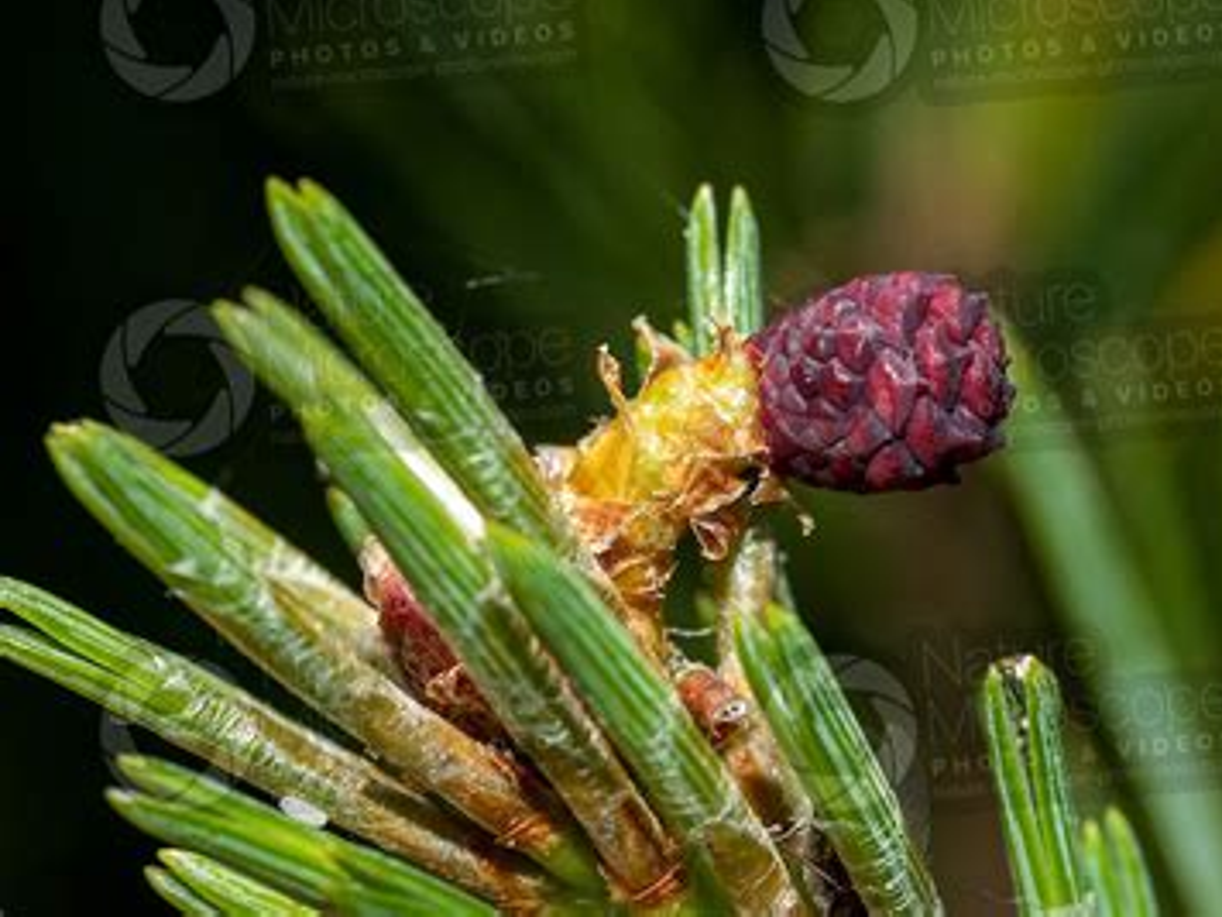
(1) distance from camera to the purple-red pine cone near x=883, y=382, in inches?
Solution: 5.6 in
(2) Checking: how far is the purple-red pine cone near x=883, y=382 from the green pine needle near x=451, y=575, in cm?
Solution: 2.4 cm
